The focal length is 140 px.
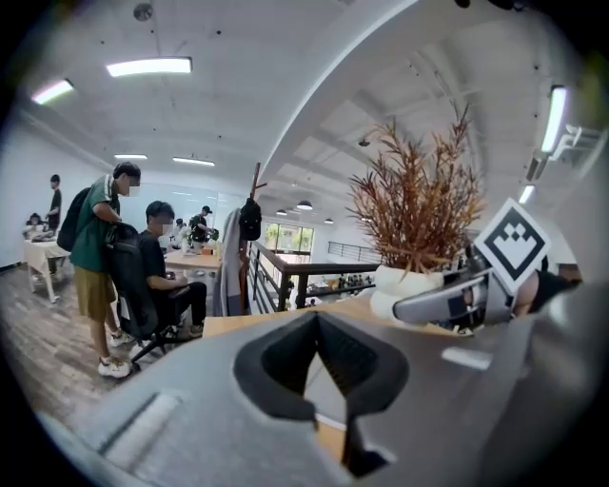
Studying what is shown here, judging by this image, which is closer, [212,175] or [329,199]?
[212,175]

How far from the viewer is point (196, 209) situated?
4049 mm

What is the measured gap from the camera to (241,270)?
98.2 cm

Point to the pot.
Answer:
[406, 282]

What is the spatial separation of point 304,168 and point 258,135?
1785mm

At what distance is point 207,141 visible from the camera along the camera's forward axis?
310.4 centimetres

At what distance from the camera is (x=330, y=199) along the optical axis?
21.970 feet

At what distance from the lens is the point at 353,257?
6316 mm

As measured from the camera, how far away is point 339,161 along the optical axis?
4.072 meters

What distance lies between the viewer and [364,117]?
7.228 feet

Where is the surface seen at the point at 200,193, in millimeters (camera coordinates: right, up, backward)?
(-3625, 1599, -3994)

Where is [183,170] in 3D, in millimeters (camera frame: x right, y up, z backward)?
(-4080, 2297, -3491)

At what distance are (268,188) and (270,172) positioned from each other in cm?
414.4

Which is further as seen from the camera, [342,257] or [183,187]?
[342,257]

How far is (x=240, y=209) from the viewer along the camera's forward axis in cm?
94.0

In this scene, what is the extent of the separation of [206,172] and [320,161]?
373.5cm

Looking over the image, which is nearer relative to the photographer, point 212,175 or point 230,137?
point 230,137

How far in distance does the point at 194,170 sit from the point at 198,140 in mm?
1060
